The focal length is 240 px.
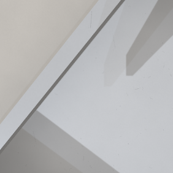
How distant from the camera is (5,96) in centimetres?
17.2

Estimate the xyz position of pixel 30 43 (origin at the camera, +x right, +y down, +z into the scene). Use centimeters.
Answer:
(-3.8, -2.9, 16.4)

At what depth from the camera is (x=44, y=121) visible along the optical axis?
0.558 feet

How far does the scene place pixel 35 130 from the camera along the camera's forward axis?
0.172 m

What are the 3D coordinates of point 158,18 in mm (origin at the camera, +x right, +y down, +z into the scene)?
(48, -45, 155)

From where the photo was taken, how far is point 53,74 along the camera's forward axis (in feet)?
0.327

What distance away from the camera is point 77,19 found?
160 mm

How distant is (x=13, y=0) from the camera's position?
160 mm

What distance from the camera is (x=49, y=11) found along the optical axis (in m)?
0.160

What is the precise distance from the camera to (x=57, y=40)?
0.163 m

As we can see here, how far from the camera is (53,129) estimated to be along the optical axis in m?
0.171
